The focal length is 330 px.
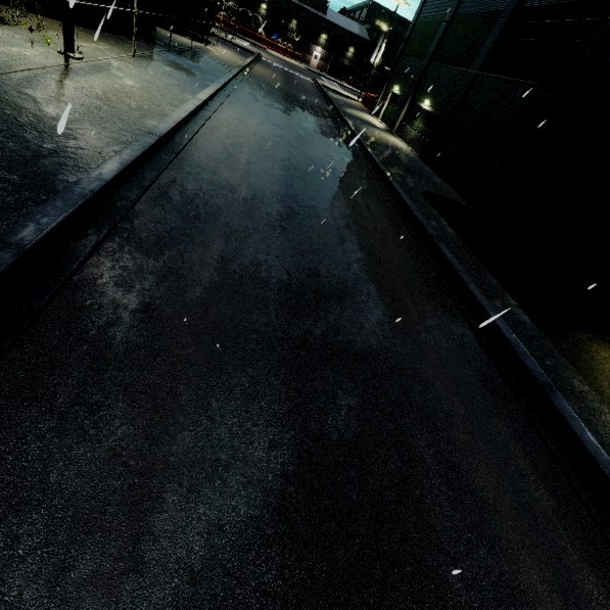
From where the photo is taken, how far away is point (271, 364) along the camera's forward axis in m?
3.92

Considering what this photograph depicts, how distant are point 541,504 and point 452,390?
1.56 m

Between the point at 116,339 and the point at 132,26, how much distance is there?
2036cm

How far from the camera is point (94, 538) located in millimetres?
2177

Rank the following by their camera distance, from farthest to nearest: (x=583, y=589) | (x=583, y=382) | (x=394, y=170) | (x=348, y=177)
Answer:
(x=394, y=170) → (x=348, y=177) → (x=583, y=382) → (x=583, y=589)

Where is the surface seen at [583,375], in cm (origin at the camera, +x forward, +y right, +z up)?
(700, 581, -147)

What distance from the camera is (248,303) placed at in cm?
459

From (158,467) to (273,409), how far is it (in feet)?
3.97

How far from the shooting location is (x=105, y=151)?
6.80 m

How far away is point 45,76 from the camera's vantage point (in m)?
7.90

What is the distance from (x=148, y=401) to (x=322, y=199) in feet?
24.1

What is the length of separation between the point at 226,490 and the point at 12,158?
6.43 metres

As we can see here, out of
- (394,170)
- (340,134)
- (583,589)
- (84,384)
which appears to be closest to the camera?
(84,384)

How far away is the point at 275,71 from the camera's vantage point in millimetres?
32349

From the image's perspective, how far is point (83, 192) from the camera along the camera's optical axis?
4566 mm

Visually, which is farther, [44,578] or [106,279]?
[106,279]

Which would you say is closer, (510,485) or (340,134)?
(510,485)

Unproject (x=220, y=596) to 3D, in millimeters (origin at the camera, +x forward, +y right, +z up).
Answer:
(2217, -581, -1984)

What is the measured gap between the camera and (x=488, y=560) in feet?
10.3

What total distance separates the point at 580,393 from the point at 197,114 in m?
12.5

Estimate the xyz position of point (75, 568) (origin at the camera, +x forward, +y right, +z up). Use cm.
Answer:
(204, -146, -167)

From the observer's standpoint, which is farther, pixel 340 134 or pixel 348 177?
pixel 340 134

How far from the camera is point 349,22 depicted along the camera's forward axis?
224ft
